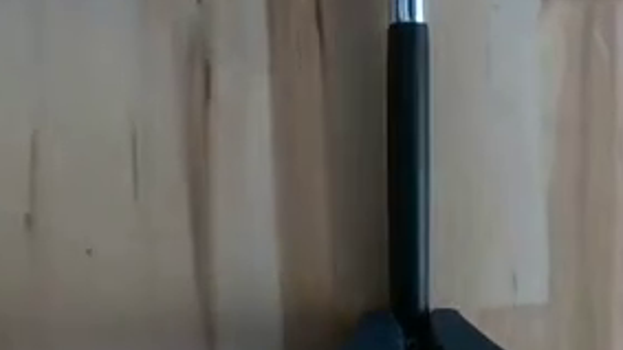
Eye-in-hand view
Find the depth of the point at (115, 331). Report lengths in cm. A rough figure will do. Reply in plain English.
The camera is separated from the point at (115, 331) by 9 cm.

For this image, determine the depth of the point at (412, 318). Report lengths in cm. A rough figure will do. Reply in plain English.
The depth of the point at (412, 318) is 10 cm.

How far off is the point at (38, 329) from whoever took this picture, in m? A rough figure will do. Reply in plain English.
The distance from the camera to the point at (38, 329) is 0.09 m.

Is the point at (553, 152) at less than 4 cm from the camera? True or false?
False

